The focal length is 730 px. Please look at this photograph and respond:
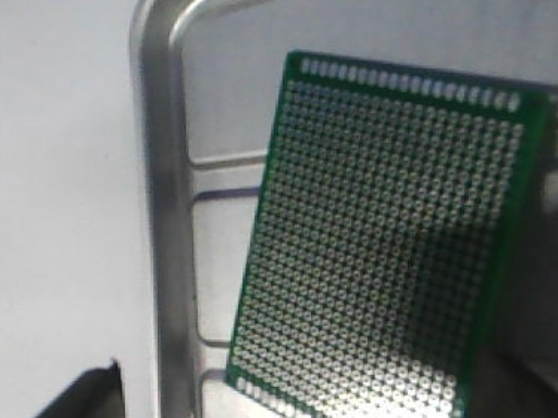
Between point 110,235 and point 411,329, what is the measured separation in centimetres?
9.7

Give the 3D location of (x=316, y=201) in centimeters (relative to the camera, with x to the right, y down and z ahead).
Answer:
(0.8, -0.2, 16.2)

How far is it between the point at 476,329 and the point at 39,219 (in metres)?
0.143

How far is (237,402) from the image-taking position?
17.8cm

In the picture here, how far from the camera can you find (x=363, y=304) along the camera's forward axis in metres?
0.155

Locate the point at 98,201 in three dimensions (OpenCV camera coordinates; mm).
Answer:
(-51, -2, 210)

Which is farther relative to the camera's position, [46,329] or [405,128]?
[46,329]

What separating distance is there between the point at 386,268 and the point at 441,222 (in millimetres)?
16

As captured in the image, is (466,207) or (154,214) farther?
(154,214)

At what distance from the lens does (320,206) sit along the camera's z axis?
0.530 ft

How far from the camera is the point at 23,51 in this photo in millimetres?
228

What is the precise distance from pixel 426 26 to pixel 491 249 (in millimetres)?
46

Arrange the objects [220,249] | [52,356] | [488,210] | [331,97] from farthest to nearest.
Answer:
[52,356], [220,249], [331,97], [488,210]

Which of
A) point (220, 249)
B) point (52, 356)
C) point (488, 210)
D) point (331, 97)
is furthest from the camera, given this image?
point (52, 356)

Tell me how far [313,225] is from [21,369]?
0.405ft

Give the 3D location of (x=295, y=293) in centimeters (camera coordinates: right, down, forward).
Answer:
(0.4, 1.9, 16.6)

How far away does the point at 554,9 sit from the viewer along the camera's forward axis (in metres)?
0.132

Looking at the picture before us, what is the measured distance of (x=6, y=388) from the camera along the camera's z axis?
239 millimetres

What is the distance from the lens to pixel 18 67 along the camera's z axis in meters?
0.230

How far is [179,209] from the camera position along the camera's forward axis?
0.611ft

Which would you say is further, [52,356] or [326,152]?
[52,356]

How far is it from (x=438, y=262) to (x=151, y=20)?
0.305 ft

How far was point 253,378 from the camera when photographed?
174mm
